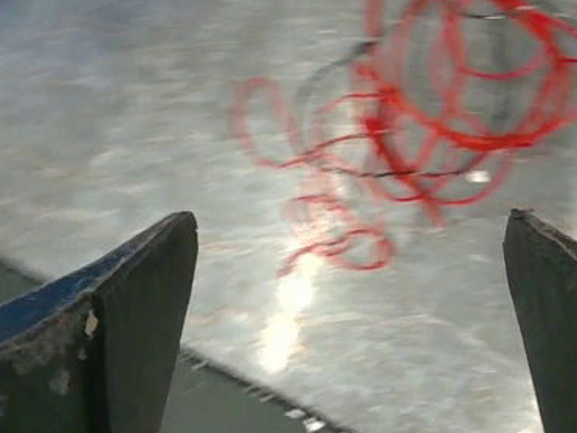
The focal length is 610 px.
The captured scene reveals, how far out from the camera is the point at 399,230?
1.026 ft

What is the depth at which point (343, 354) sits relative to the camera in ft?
1.08

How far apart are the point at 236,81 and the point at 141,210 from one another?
0.315 ft

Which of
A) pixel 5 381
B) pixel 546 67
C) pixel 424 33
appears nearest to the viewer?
pixel 5 381

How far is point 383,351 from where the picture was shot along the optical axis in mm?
321

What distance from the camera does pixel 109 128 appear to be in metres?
0.38

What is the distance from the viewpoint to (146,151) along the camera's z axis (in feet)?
1.20

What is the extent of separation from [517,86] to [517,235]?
170 millimetres

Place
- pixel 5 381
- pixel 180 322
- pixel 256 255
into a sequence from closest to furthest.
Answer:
1. pixel 5 381
2. pixel 180 322
3. pixel 256 255

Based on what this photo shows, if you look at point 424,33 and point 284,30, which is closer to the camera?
point 424,33

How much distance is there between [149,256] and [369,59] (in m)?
0.22

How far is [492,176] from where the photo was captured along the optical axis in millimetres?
292

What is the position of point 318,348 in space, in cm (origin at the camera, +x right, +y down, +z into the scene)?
(1.7, 7.0, 33.5)

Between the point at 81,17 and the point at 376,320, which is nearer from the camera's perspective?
the point at 376,320

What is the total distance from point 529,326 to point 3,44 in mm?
384

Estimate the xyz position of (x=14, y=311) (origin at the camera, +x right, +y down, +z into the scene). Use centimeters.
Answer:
(-4.0, 1.4, 9.7)

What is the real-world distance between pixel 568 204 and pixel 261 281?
168 millimetres

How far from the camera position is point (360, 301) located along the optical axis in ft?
1.06

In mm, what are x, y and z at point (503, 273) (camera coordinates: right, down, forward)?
(106, 29, 294)

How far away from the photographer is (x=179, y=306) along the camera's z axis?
144 mm

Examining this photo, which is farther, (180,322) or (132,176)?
(132,176)

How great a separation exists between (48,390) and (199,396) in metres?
0.29

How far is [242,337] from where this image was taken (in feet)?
1.15
